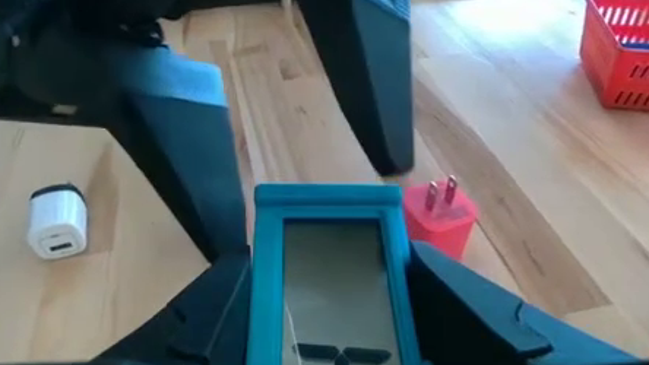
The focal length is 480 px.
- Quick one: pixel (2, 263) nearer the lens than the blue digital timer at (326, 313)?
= No
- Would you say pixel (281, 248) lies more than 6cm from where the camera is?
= Yes
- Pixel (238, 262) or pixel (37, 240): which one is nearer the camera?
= pixel (238, 262)
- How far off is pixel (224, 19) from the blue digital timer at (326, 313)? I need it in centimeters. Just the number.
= 49.3
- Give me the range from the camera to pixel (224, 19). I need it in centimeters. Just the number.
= 52.5
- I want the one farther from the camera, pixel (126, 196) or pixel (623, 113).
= pixel (623, 113)
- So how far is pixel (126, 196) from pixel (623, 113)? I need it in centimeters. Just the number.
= 39.3
